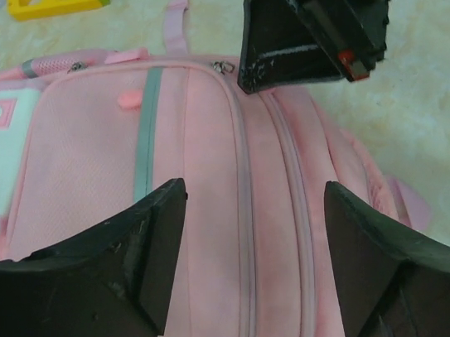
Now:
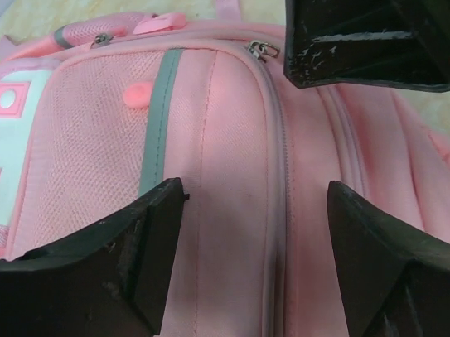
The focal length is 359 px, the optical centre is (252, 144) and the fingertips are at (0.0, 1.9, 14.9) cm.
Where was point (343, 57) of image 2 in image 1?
[278, 68]
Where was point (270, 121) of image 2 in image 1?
[236, 119]
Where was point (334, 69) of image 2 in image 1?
[273, 77]
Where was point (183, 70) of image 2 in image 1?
[165, 81]
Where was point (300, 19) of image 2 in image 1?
[251, 43]
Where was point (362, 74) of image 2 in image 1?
[291, 78]
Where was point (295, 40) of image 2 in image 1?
[247, 58]
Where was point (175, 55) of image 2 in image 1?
[157, 71]
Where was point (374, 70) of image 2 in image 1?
[297, 75]
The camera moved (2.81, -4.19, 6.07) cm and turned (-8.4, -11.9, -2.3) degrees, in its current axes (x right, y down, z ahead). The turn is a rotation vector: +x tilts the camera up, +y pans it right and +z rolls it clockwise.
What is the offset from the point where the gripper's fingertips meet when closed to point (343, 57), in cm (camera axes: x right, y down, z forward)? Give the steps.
Same point in image 1: (278, 68)
Lens distortion: small
With the camera's turn undone = (278, 68) rotated by (8.4, 11.9, 2.3) degrees = (363, 9)
Parallax in y = 9 - 57 = -48 px
Pixels from centre = 9 - 144 = -135 px
Depth = (focal length * move down - pixels from centre * move ahead) / parallax = (359 * (-4.19) - (-135) * 6.07) / (-48) = (-1504.21 - (-819.45)) / (-48) = -684.76 / (-48) = 14.3 cm
Right of the camera = (x - centre x) * depth / focal length = (343 - 252) * 14.3 / 359 = 3.6 cm
Down from the camera = (y - centre y) * depth / focal length = (57 - 144) * 14.3 / 359 = -3.5 cm
From the fingertips = (right, down, depth) - fingertips = (3.6, -3.5, 14.3) - (0.0, 1.9, 14.9) = (3.6, -5.4, -0.6) cm
Between the fingers? no
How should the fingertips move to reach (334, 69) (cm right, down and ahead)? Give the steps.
Same point in image 1: (273, 77)
Lens distortion: small
With the camera's turn undone = (273, 77) rotated by (8.4, 11.9, 2.3) degrees = (356, 19)
Parallax in y = 19 - 69 = -50 px
Pixels from centre = 19 - 144 = -125 px
Depth = (focal length * move down - pixels from centre * move ahead) / parallax = (359 * (-4.19) - (-125) * 6.07) / (-50) = (-1504.21 - (-758.75)) / (-50) = -745.46 / (-50) = 14.9 cm
Right of the camera = (x - centre x) * depth / focal length = (334 - 252) * 14.9 / 359 = 3.4 cm
Down from the camera = (y - centre y) * depth / focal length = (69 - 144) * 14.9 / 359 = -3.1 cm
From the fingertips = (right, down, depth) - fingertips = (3.4, -3.1, 14.9) - (0.0, 1.9, 14.9) = (3.4, -5.0, 0.0) cm
Between the fingers? no
